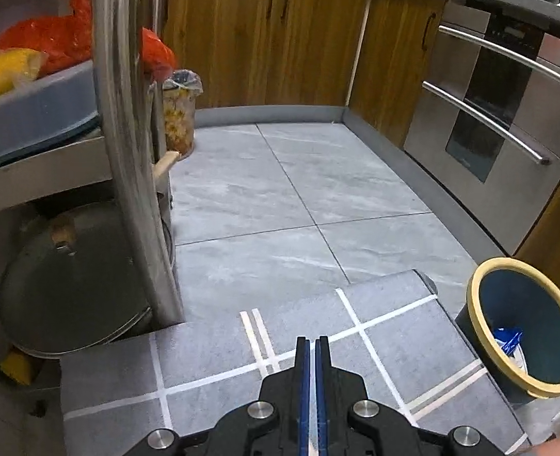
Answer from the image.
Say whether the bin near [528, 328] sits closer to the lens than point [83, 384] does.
Nope
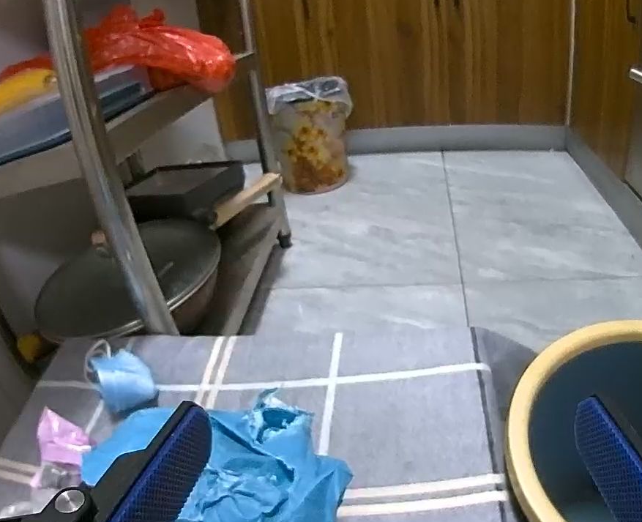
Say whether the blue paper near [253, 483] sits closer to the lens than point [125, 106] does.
Yep
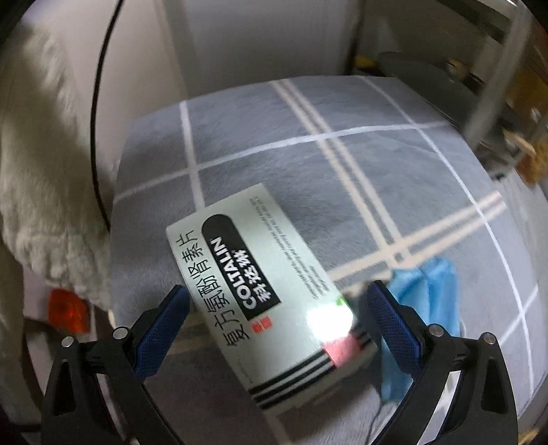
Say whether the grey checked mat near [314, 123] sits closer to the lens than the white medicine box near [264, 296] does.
Nope
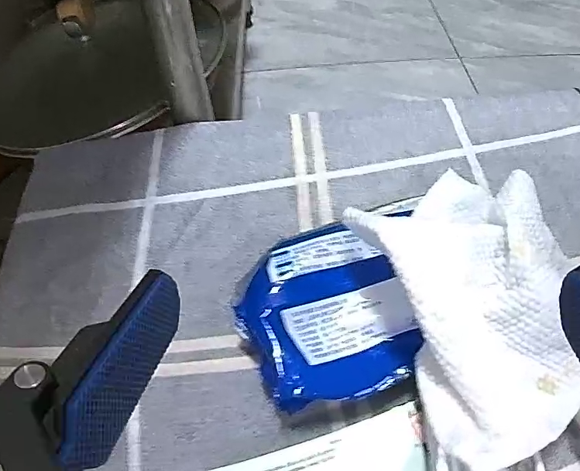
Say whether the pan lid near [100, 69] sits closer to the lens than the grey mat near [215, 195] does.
Nope
